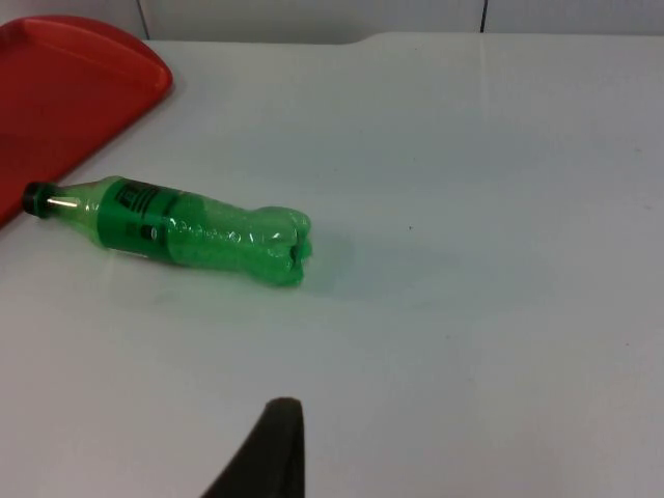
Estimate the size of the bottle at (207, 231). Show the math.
True span ≈ 23.8 cm
Edges: (23, 195), (311, 252)
Apparent span = √((311 - 23)² + (252 - 195)²) = 294 px
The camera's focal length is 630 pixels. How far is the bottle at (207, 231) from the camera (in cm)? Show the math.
Distance from the camera = focal length × true span / apparent span = 630 × 23.8 / 294 = 51.0 cm
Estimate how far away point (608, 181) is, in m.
0.56
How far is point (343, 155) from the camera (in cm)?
59.3
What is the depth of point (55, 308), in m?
0.49
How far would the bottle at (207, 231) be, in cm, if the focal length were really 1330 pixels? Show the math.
Distance from the camera = focal length × true span / apparent span = 1330 × 23.8 / 294 = 107.7 cm
